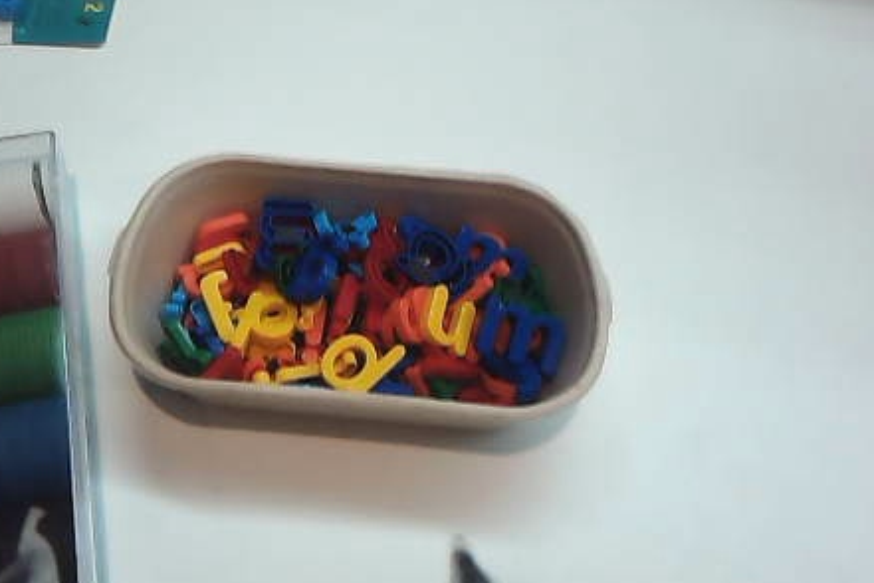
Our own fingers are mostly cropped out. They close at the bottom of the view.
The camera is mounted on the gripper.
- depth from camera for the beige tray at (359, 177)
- about 38 centimeters
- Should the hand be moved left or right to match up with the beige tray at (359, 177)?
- right
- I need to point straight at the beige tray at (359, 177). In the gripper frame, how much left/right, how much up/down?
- 2 centimeters right, 11 centimeters down
